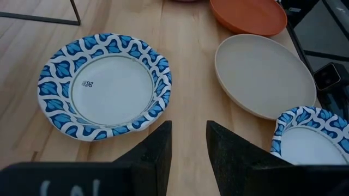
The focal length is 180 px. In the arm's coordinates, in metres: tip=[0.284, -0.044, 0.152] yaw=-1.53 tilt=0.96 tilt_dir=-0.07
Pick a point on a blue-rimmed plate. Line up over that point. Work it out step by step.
Blue-rimmed plate: pixel (103, 86)
Spot straight below the gripper: (165, 179)
Gap right in the picture ~ -0.108 m
Gap up in the picture ~ 0.139 m
Picture right, in the arm's axes = (cos(yaw), sin(yaw)) = (cos(-1.53), sin(-1.53)) = (0.041, -0.999)
Picture up, in the arm's axes = (-sin(yaw), cos(yaw)) = (0.999, 0.041)
Move = gap right * picture right + gap up * picture up = -0.108 * (0.041, -0.999) + 0.139 * (0.999, 0.041) = (0.134, 0.114) m
Goal = tip + move = (0.284, -0.044) + (0.134, 0.114) = (0.418, 0.070) m
Length of the move = sqrt(0.134**2 + 0.114**2) = 0.176 m
Lined up before the move (within 0.02 m)? 0.176 >= 0.02, so no
